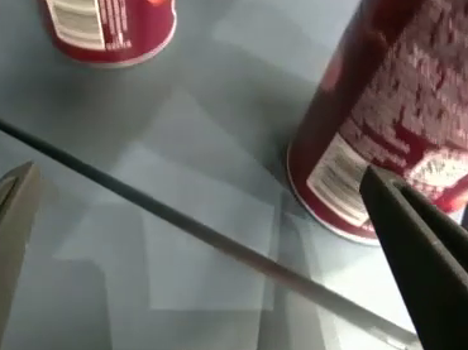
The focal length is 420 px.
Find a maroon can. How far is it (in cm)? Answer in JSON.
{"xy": [106, 0], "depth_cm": 17.4}
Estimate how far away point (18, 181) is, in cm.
11.0
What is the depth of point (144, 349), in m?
0.15
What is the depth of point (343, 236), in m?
0.17
